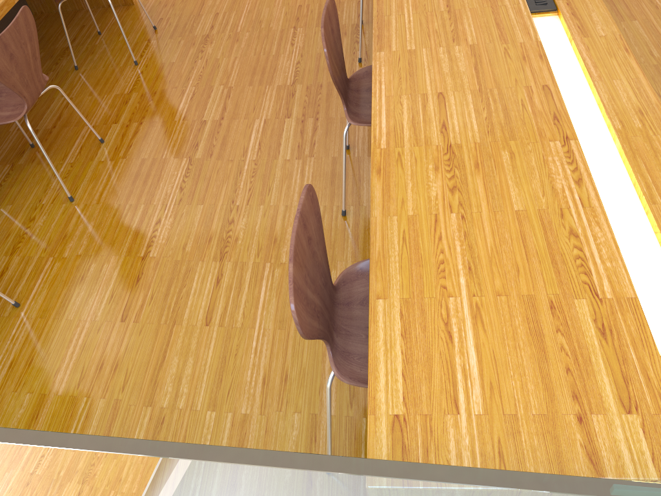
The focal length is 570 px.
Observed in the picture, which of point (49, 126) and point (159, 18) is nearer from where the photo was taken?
point (49, 126)

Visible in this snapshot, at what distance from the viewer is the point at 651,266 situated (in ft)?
3.87

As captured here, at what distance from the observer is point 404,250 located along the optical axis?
126 centimetres

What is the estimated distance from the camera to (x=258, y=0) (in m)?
3.61

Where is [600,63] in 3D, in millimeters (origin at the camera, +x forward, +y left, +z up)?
(1648, -778, 531)

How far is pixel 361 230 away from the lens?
215cm

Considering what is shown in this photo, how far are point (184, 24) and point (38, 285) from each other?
2.03m

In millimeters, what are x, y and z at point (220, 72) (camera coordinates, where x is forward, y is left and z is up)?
(3064, 589, 938)

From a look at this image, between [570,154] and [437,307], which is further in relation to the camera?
[570,154]

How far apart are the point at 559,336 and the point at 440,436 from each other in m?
0.30

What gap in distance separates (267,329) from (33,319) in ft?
2.86

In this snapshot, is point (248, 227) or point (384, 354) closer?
point (384, 354)

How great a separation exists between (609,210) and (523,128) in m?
0.33

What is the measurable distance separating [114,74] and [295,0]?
1191 millimetres

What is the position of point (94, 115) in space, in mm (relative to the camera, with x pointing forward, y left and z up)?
(2924, 1205, 674)

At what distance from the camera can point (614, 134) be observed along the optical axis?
4.73 feet

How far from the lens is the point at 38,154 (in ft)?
9.03

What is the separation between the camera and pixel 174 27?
11.5 ft

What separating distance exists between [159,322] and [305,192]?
0.95m

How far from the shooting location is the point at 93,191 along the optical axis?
2.51 meters

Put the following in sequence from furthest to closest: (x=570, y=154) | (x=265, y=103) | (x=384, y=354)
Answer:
(x=265, y=103) > (x=570, y=154) > (x=384, y=354)

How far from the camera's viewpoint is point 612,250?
1192 mm

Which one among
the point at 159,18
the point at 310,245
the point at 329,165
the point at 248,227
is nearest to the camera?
the point at 310,245
